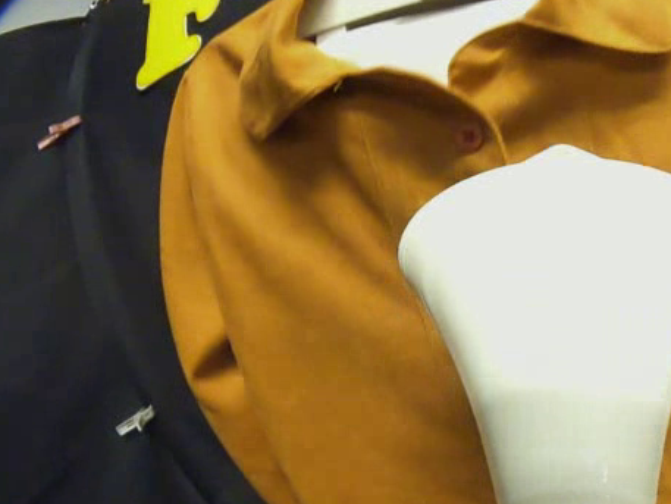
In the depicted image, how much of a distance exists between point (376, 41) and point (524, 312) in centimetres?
18.2

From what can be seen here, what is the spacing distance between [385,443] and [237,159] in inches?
7.58

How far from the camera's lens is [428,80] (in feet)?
0.612

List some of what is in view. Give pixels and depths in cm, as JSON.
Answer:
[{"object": "white garment steamer", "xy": [573, 378], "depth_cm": 8.7}, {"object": "mustard-brown collared shirt", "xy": [338, 275], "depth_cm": 23.9}]

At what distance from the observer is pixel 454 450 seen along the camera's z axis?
0.225 metres

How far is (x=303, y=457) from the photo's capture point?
268 mm

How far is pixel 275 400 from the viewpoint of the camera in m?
0.268

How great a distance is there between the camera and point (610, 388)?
8.3 cm

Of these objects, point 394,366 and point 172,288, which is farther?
point 172,288

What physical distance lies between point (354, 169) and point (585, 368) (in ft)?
0.523

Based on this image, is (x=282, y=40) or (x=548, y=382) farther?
(x=282, y=40)

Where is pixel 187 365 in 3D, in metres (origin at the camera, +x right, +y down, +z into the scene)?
(-0.101, 0.072, 0.294)

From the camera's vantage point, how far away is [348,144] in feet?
0.726

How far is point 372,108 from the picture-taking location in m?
0.211

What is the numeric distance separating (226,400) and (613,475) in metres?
0.254

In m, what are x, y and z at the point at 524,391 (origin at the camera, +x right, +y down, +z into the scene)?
(0.039, 0.034, 0.092)

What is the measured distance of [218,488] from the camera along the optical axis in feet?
2.833
